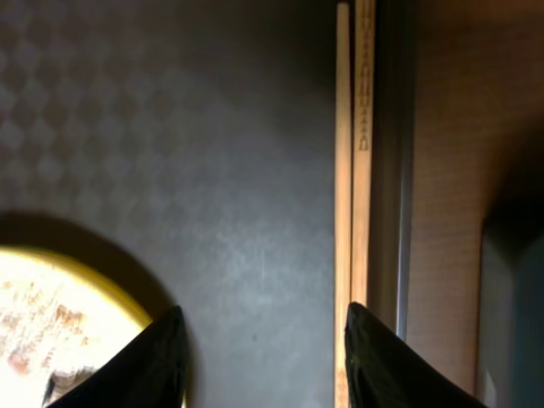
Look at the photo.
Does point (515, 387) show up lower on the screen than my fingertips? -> yes
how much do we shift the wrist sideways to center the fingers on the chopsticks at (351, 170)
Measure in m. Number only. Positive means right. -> 0.041
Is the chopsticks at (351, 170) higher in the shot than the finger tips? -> yes
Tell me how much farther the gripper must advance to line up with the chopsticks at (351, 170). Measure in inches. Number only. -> 3.3
